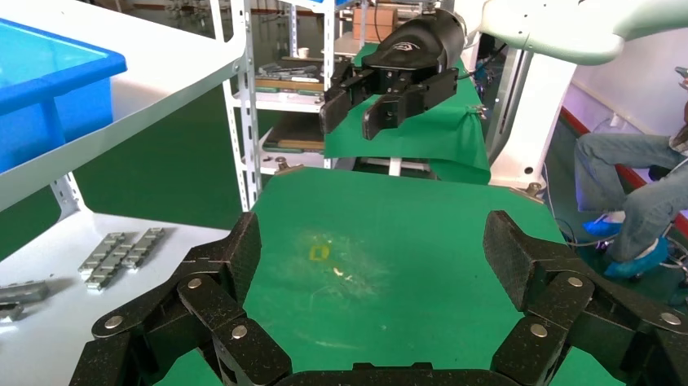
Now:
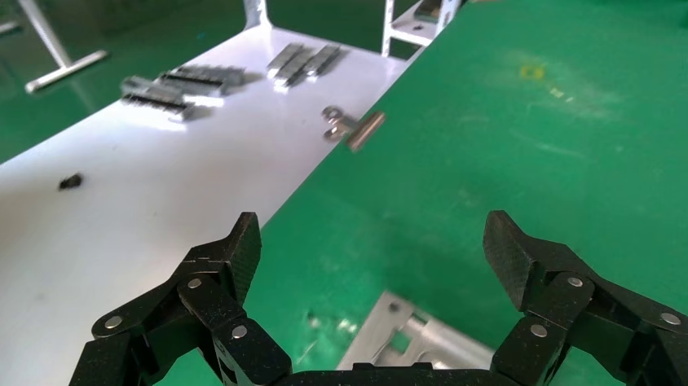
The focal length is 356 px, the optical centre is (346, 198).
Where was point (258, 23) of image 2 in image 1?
[77, 209]
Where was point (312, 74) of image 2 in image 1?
[133, 266]
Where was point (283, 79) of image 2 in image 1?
[96, 282]
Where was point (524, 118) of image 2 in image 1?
[308, 310]
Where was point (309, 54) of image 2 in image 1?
[130, 242]
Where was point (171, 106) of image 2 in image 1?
out of view
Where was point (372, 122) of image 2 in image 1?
hidden
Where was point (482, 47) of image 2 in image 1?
[280, 232]
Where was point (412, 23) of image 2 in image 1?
[264, 153]
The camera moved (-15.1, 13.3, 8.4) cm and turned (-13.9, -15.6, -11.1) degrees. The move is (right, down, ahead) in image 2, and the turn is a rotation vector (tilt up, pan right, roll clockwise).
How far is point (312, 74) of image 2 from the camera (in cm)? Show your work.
Same point in image 1: (133, 266)
Lens distortion: small
Without the rotation = (133, 266) rotated by (13.9, 15.6, 11.1) degrees = (249, 148)
Disparity in y = 148 - 74 = 74 px
Pixels from centre = 148 - 198 = -50 px
Depth = (focal length * move down - pixels from centre * move ahead) / disparity = (356 * 13.3 - (-50) * 8.4) / 74 = (4734.8 - (-420)) / 74 = 5154.8 / 74 = 69.7 cm
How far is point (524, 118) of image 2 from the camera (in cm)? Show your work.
Same point in image 1: (308, 310)
Lens distortion: small
Without the rotation = (308, 310) rotated by (13.9, 15.6, 11.1) degrees = (393, 221)
Disparity in x = 393 - 524 = -131 px
Pixels from centre = 393 - 346 = 47 px
Depth = (focal length * move right - pixels from centre * move ahead) / disparity = (356 * (-15.1) - 47 * 8.4) / (-131) = (-5375.6 - 394.8) / (-131) = -5770.4 / (-131) = 44.0 cm
